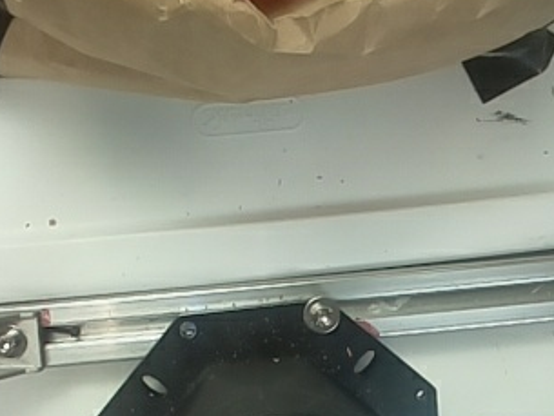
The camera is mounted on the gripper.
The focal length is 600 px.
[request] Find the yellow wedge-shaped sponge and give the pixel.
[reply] no yellow wedge-shaped sponge visible
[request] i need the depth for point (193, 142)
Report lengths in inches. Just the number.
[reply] 10.6
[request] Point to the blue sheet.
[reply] not found
